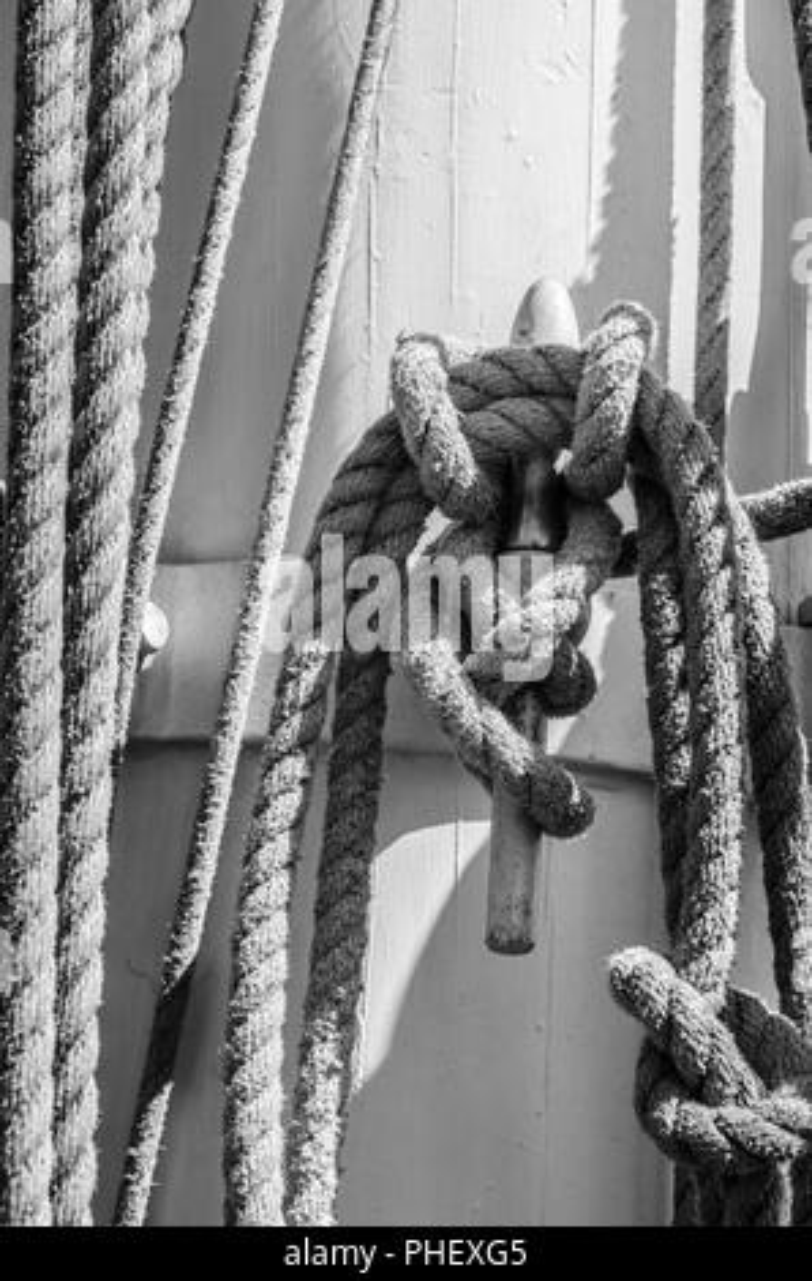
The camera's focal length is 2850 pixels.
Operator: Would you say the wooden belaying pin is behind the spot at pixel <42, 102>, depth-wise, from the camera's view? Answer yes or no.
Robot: Yes
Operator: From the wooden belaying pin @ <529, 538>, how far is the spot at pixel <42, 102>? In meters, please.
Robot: Approximately 0.42 meters
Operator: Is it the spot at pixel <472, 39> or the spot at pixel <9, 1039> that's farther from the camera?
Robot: The spot at pixel <472, 39>
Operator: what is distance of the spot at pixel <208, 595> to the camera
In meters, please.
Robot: Approximately 2.01 meters
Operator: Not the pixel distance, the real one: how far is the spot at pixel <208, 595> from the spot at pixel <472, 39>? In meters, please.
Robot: Approximately 0.43 meters
